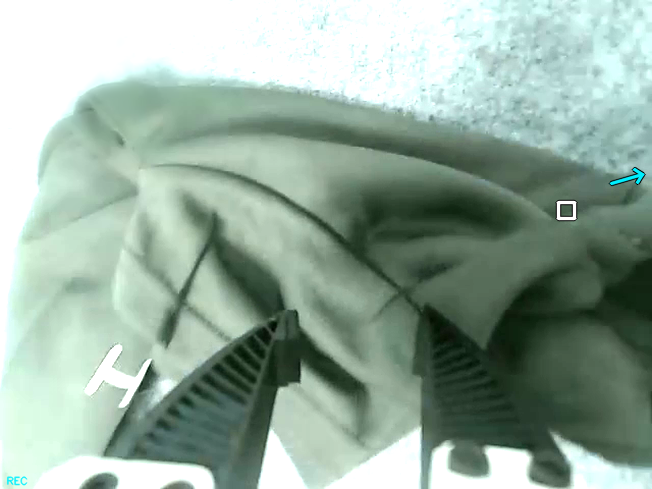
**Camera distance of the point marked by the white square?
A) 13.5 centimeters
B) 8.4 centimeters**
A)

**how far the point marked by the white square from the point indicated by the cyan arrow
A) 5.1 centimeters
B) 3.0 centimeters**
B)

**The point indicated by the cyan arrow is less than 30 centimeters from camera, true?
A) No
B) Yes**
B)

